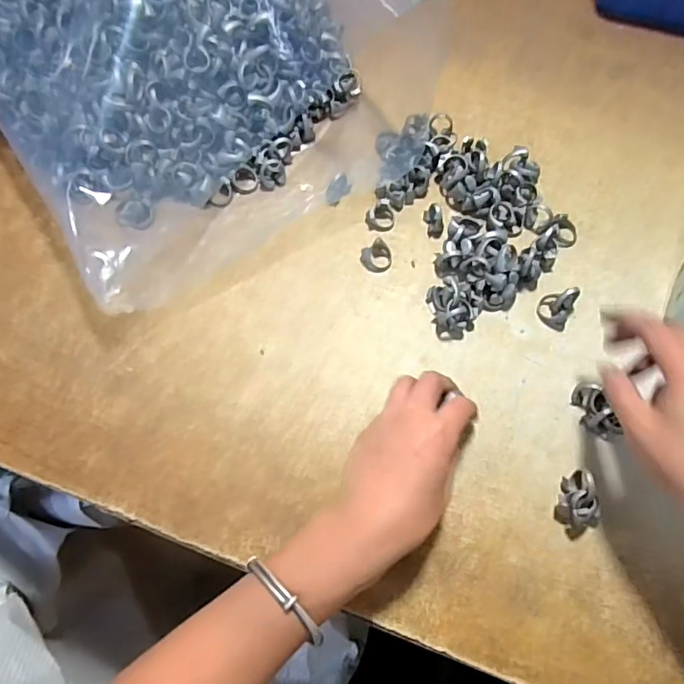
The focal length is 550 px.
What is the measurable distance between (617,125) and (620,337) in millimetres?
257

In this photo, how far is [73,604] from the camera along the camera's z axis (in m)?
0.65

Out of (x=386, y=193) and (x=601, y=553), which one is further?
(x=386, y=193)

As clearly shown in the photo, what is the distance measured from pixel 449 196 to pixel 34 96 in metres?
0.34

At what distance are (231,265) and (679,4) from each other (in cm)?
52.0

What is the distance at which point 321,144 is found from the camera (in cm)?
49.5

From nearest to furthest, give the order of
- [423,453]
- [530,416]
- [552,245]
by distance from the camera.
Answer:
1. [423,453]
2. [530,416]
3. [552,245]

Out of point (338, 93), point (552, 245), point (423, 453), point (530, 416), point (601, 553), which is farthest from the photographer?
point (338, 93)

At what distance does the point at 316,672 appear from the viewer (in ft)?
1.55

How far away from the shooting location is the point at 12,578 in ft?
1.67

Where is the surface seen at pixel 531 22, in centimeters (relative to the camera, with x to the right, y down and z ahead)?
(19.7, -33.2, 56.2)

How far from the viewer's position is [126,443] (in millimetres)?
388

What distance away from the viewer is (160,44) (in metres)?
0.46

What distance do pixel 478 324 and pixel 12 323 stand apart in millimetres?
357

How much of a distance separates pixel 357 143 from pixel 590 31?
11.56 inches

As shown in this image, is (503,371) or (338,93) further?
(338,93)

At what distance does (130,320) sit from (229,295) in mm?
77

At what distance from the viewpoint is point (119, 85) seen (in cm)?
44.4

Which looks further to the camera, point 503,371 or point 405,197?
point 405,197

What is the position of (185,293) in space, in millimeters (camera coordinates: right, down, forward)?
(-123, -38, 434)

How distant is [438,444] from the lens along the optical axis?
315 mm

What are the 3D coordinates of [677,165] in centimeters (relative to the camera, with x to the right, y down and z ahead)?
(30.7, -16.2, 48.9)

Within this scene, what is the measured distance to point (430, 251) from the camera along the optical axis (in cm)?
45.5
